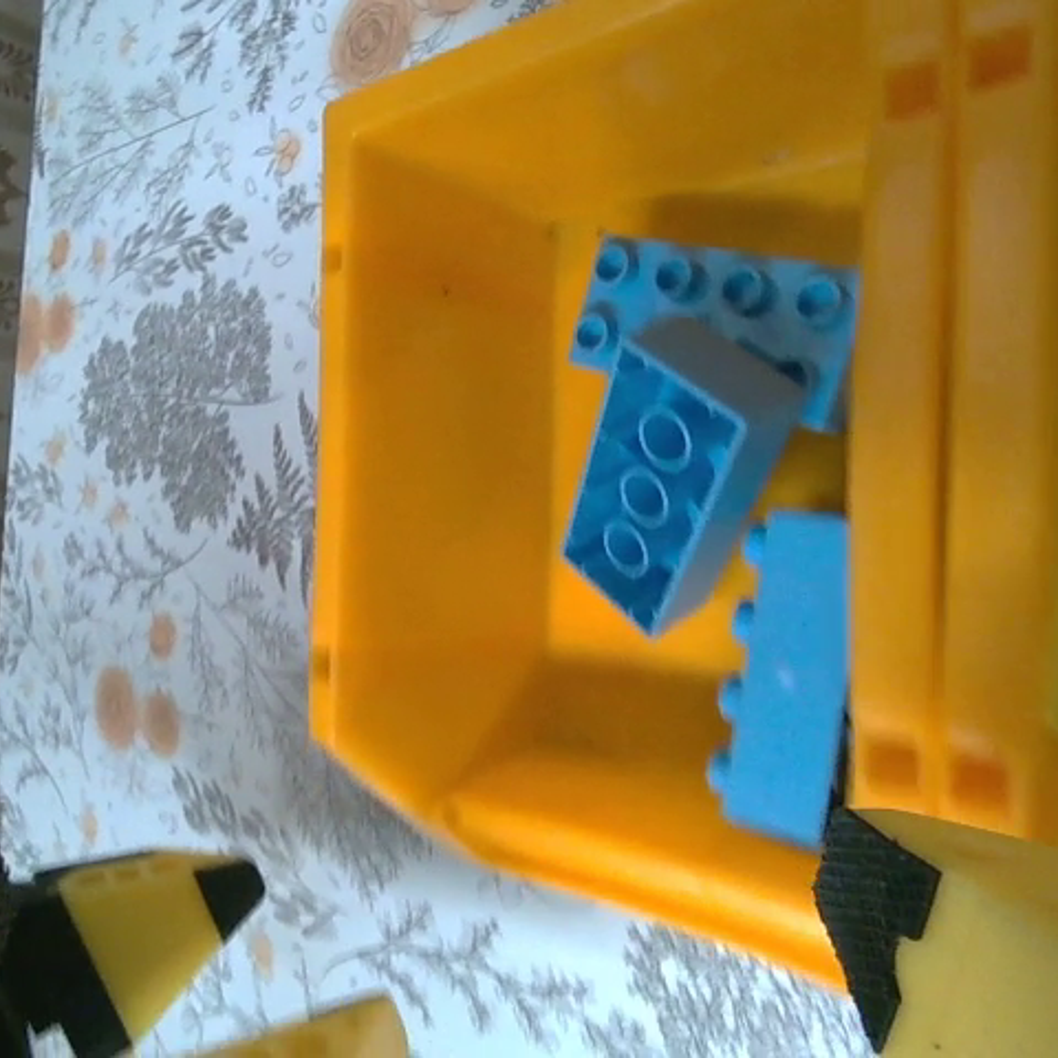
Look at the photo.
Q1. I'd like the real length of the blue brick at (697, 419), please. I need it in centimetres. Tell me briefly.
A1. The longest side of the blue brick at (697, 419) is approximately 6.2 centimeters.

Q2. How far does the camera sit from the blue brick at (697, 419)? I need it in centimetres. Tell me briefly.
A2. The estimated depth of the blue brick at (697, 419) from the camera is 16.9 centimeters.

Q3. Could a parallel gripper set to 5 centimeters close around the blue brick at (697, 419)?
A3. yep

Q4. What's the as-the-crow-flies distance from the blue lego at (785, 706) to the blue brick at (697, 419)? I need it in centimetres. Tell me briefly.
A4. distance from the blue lego at (785, 706) to the blue brick at (697, 419) is roughly 5.7 centimeters

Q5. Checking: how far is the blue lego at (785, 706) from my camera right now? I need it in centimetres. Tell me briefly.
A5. The distance between the lens and the blue lego at (785, 706) is 16.2 centimeters.

